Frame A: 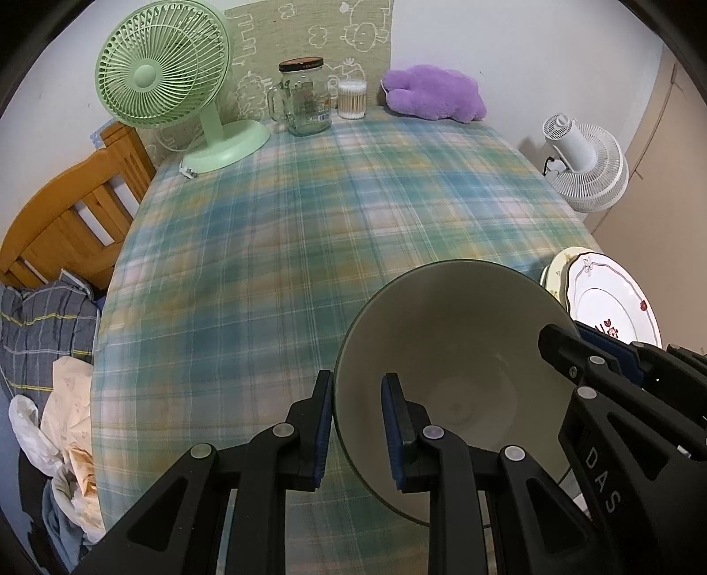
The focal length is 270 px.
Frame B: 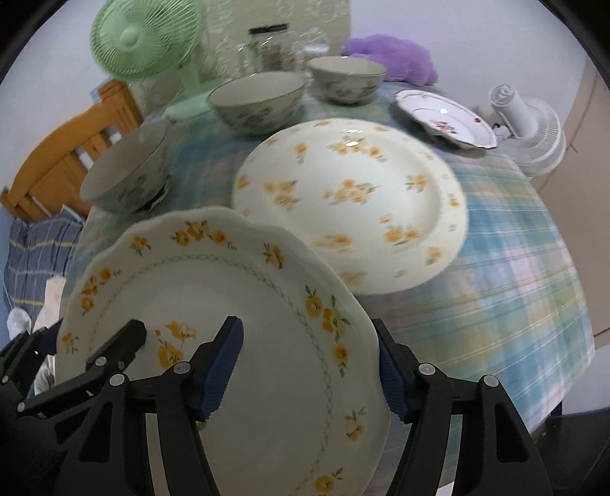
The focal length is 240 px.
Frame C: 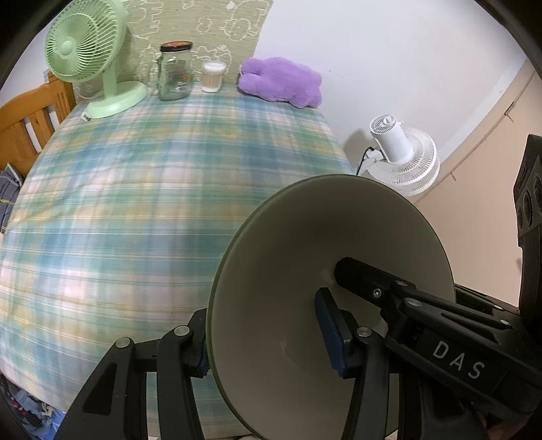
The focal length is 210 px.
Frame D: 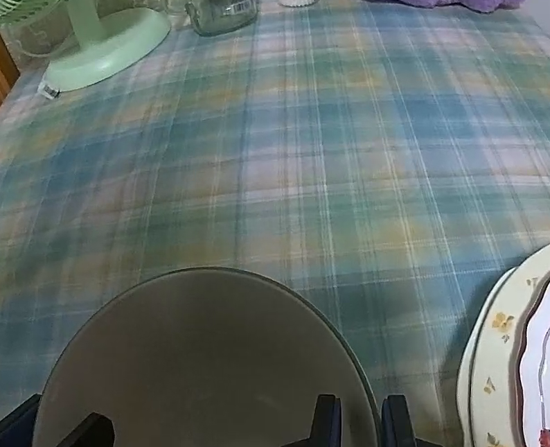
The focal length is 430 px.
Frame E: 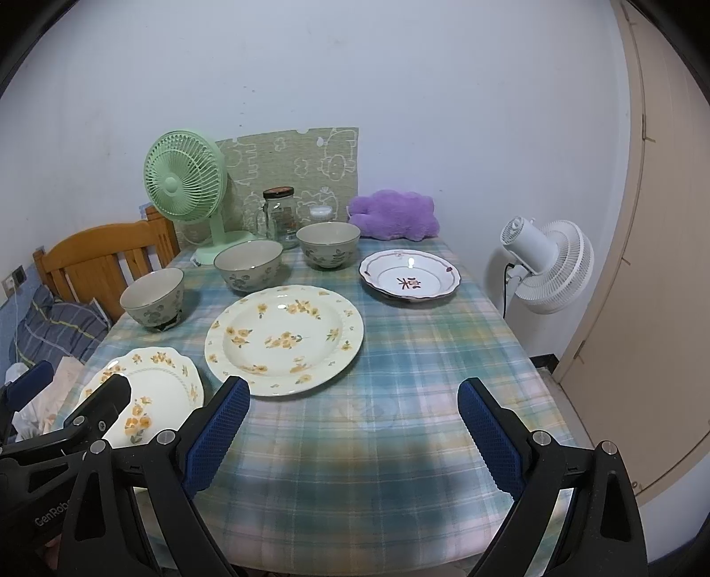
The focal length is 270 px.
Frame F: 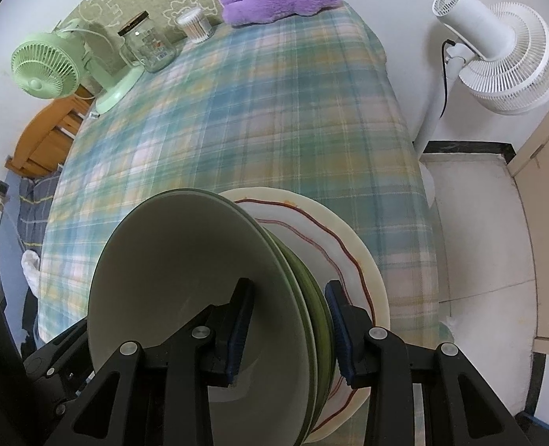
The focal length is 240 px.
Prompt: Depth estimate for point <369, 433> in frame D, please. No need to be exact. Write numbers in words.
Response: ten centimetres

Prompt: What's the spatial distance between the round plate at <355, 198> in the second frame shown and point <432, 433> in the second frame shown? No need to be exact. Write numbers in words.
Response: twenty centimetres

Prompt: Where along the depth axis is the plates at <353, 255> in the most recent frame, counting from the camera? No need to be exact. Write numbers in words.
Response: fifteen centimetres

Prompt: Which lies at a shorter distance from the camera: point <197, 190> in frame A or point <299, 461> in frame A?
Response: point <299, 461> in frame A

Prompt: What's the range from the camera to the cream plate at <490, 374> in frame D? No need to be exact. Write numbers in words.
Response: seventeen centimetres

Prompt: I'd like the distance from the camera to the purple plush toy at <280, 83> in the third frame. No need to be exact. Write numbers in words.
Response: forty-one centimetres

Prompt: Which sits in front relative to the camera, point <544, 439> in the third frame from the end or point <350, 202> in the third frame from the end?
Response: point <544, 439> in the third frame from the end

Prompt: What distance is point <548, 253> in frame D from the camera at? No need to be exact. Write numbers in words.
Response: twenty centimetres

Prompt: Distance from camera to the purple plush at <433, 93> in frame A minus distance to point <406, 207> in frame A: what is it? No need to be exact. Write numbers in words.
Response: nine centimetres

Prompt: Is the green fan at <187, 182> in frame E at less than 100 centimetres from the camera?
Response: yes

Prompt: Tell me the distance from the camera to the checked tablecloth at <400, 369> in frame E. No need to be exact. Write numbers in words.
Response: thirty-three centimetres

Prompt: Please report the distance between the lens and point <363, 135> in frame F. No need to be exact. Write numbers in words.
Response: twenty-two centimetres

